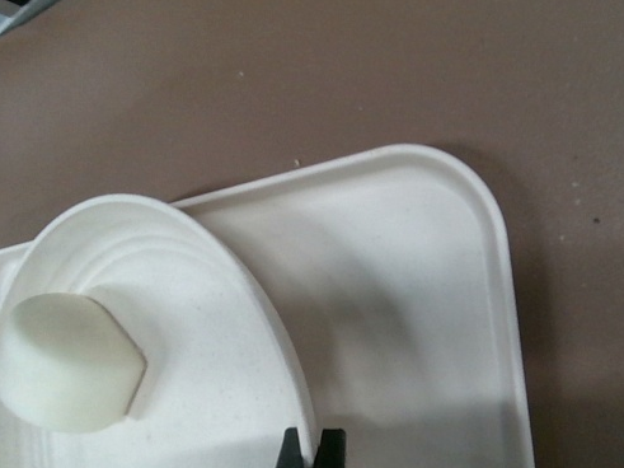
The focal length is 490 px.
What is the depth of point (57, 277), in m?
0.216
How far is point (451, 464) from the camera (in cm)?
16.4
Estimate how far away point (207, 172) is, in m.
0.214
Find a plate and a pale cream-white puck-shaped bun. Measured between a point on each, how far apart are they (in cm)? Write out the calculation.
Plate: pixel (221, 389), depth ≈ 18.7 cm
Pale cream-white puck-shaped bun: pixel (69, 370), depth ≈ 18.4 cm
Difference in the image plane ≈ 5.7 cm
Depth difference = 18.7 − 18.4 = 0.3 cm
Straight-line distance = √(difference in the image plane² + depth difference²) = √(5.7² + 0.3²) = 5.7 cm
